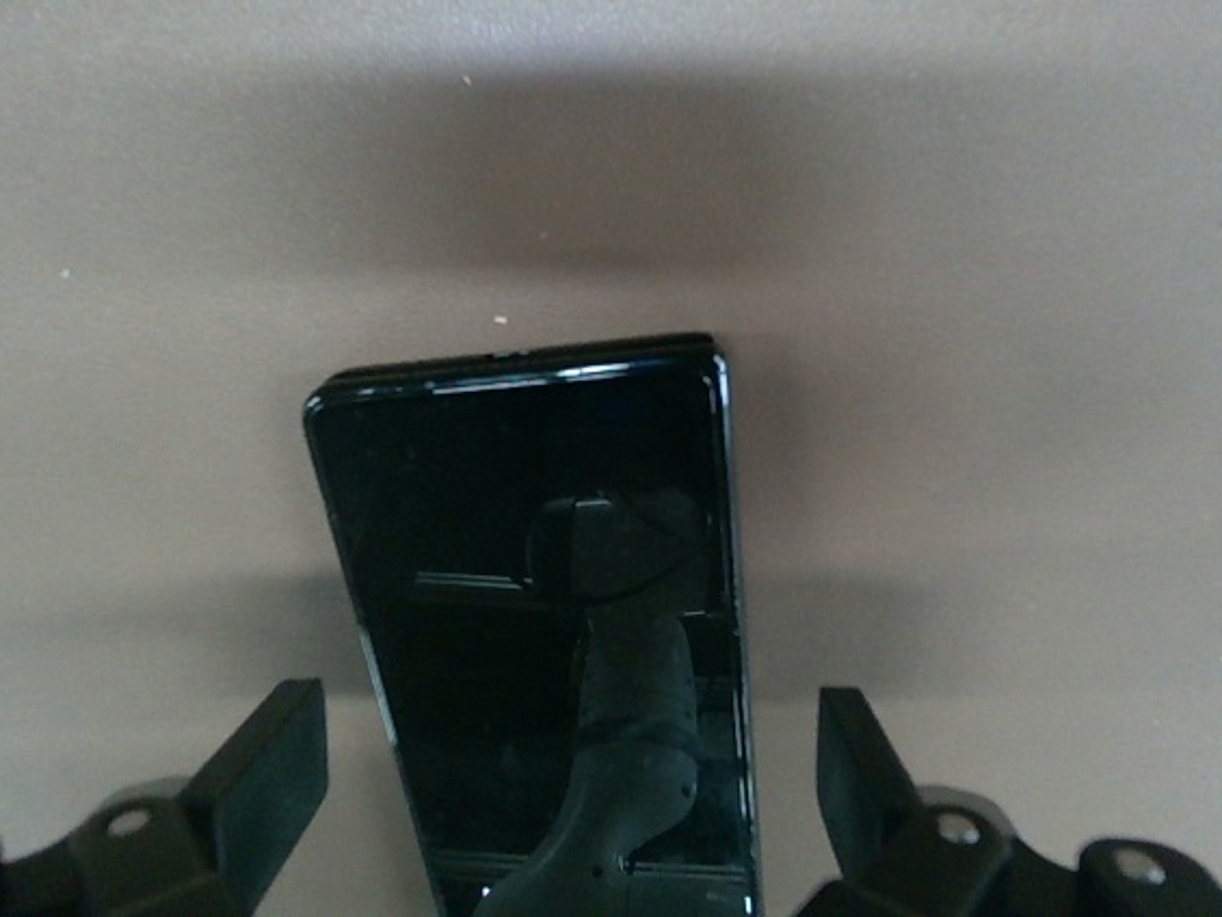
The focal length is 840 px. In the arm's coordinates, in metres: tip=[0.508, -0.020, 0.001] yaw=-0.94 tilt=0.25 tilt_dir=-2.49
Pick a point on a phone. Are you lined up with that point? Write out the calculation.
Phone: pixel (530, 504)
Going straight down, the gripper lands at: (579, 705)
Offset right in the picture ≈ -0.006 m
Offset up in the picture ≈ 0.046 m
Picture right, in the arm's axes = (cos(yaw), sin(yaw)) = (cos(-0.94), sin(-0.94)) = (0.590, -0.808)
Picture up, in the arm's axes = (-sin(yaw), cos(yaw)) = (0.808, 0.590)
Move = offset right × picture right + offset up × picture up = -0.006 × (0.590, -0.808) + 0.046 × (0.808, 0.590) = (0.034, 0.032) m
New position = tip + move = (0.508, -0.020) + (0.034, 0.032) = (0.542, 0.012) m
Distance to move = √(0.034² + 0.032²) = 0.047 m
Lined up (within 0.02 m)? 0.047 ≥ 0.02, so no
